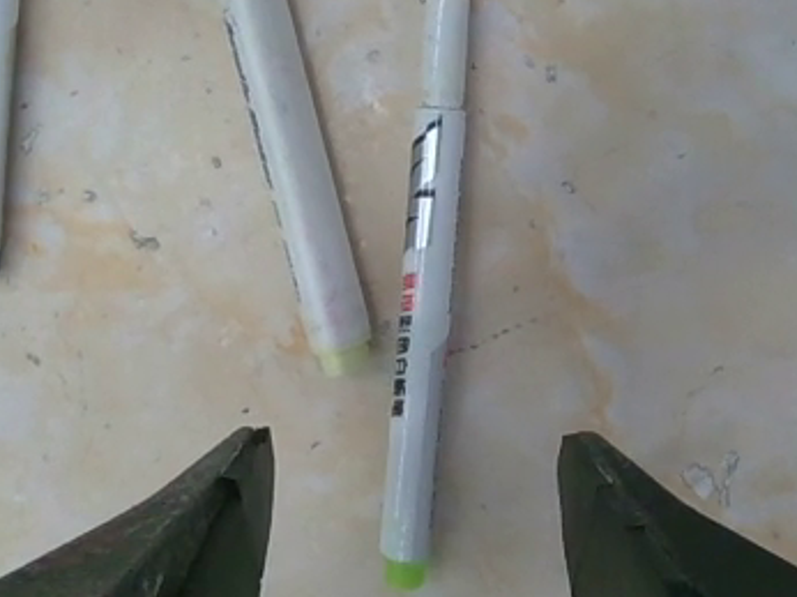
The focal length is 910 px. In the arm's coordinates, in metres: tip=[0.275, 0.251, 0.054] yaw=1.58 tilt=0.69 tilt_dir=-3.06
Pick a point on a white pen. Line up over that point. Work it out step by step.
White pen: pixel (424, 323)
Where the gripper would land: (431, 389)
Gap right in the image ~ -0.002 m
Gap up in the image ~ 0.013 m
Image right, in the arm's axes = (cos(yaw), sin(yaw)) = (cos(1.58), sin(1.58)) = (-0.009, 1.000)
Image up, in the arm's axes = (-sin(yaw), cos(yaw)) = (-1.000, -0.009)
Move = gap right * image right + gap up * image up = -0.002 * (-0.009, 1.000) + 0.013 * (-1.000, -0.009) = (-0.013, -0.002) m
New position = tip + move = (0.275, 0.251) + (-0.013, -0.002) = (0.262, 0.249) m
Distance to move = sqrt((-0.013)**2 + (-0.002)**2) = 0.013 m
Lined up to begin with (within 0.02 m)? 0.013 < 0.02, so yes
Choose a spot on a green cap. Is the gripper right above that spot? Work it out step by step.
Green cap: pixel (404, 575)
Where the gripper would land: (431, 389)
Gap right in the image ~ -0.006 m
Gap up in the image ~ -0.042 m
Image right, in the arm's axes = (cos(yaw), sin(yaw)) = (cos(1.58), sin(1.58)) = (-0.009, 1.000)
Image up, in the arm's axes = (-sin(yaw), cos(yaw)) = (-1.000, -0.009)
Move = gap right * image right + gap up * image up = -0.006 * (-0.009, 1.000) + (-0.042) * (-1.000, -0.009) = (0.042, -0.006) m
New position = tip + move = (0.275, 0.251) + (0.042, -0.006) = (0.317, 0.245) m
Distance to move = sqrt(0.042**2 + (-0.006)**2) = 0.042 m
Lined up (within 0.02 m)? 0.042 >= 0.02, so no
